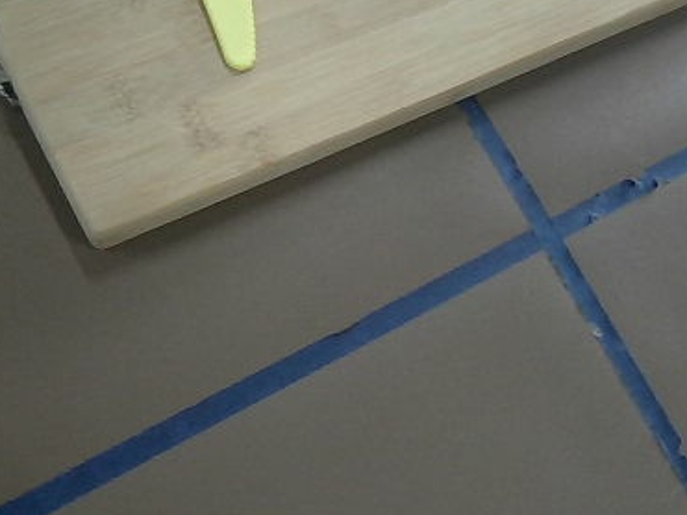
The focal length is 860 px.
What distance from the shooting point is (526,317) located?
0.344 m

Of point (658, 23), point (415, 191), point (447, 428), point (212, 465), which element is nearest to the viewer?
point (212, 465)

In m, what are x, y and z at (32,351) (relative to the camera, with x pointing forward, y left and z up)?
(0.303, 0.108, -0.033)

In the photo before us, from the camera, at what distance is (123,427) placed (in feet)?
0.990

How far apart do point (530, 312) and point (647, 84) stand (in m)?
0.125

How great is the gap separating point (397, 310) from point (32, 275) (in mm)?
134

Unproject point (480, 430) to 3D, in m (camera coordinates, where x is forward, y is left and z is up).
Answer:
(0.327, -0.053, -0.067)

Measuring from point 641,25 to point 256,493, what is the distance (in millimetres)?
269

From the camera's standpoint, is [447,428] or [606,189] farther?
[606,189]

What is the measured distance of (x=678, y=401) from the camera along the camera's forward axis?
34.7 cm

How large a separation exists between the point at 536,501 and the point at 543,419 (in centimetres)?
3.1

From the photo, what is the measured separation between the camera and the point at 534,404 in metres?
0.334

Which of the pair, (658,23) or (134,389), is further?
(658,23)

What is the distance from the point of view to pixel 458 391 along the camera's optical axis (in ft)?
1.082

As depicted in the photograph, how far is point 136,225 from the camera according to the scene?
310mm

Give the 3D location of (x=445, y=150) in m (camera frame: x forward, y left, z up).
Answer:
(0.357, -0.042, 0.044)

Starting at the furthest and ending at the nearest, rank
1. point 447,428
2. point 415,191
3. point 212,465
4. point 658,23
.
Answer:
point 658,23, point 415,191, point 447,428, point 212,465

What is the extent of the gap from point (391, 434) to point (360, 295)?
0.054 m

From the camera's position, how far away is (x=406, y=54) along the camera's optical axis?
0.347 metres

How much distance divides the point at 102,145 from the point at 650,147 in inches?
9.11

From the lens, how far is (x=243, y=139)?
0.323 metres

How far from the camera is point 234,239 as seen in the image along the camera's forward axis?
0.328 metres
